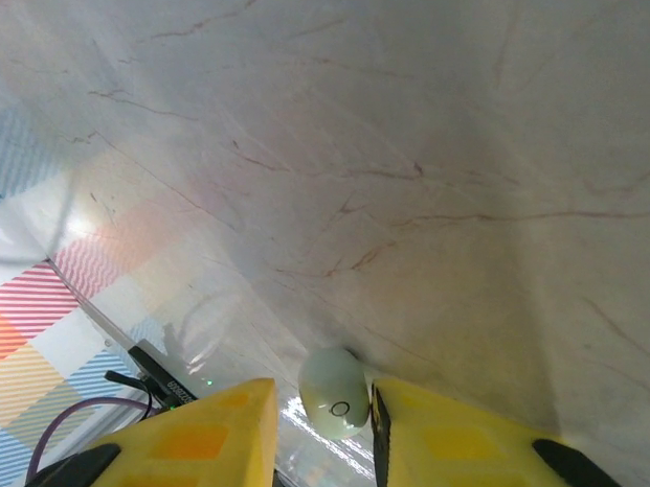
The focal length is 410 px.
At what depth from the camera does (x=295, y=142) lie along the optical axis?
0.208 feet

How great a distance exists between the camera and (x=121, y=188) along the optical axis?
0.133 meters

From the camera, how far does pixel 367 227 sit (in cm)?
6.4

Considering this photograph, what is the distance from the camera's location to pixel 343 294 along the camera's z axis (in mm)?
81

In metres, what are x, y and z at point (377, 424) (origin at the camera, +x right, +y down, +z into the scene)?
(0.011, 0.037, 0.083)

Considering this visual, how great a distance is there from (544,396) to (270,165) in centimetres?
5.6

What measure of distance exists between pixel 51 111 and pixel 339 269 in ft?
0.397

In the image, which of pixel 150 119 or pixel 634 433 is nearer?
pixel 634 433

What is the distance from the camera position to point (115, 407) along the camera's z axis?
22.70 inches

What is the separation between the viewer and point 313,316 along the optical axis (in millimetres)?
96

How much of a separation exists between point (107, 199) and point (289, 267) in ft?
0.329

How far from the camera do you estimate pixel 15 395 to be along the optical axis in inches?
20.82

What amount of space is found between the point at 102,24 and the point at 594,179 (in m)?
0.089

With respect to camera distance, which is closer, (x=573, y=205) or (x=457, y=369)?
(x=573, y=205)

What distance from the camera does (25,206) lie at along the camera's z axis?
33.0 centimetres

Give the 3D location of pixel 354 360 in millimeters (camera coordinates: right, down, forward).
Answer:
(6, 26, 91)

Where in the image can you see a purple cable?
(49,432)

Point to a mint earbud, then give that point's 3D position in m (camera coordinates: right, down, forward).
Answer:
(335, 393), at (0.002, 0.032, 0.086)
